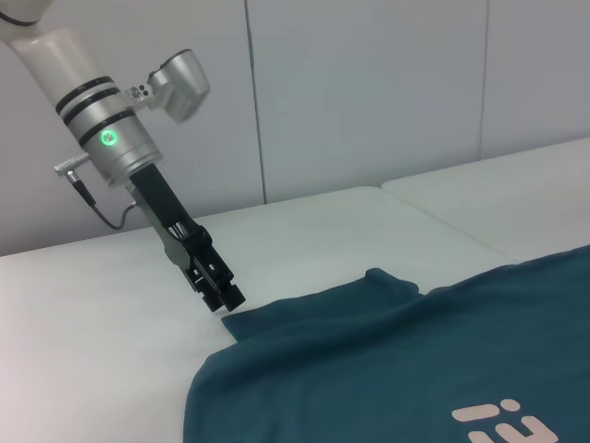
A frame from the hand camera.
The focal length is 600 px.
The camera sees the pale panelled wall at (x=367, y=84) at a depth of 917 millimetres.
In camera coordinates, the point at (x=349, y=38) has a depth of 883 millimetres.
The range from the camera to the point at (x=197, y=45) is 818 millimetres.
Relative to the camera, the point at (x=45, y=141) sits at a depth of 792 millimetres.
Relative to the camera, the point at (x=16, y=152) sits at a depth of 785 millimetres.
The 3D distance between the point at (x=35, y=110) and the pale panelled wall at (x=367, y=84) comes to 468 millimetres.
The photo places the point at (x=35, y=110) at a depth of 774 millimetres.
The point at (x=20, y=73) lies at roughly 754 millimetres from the camera.
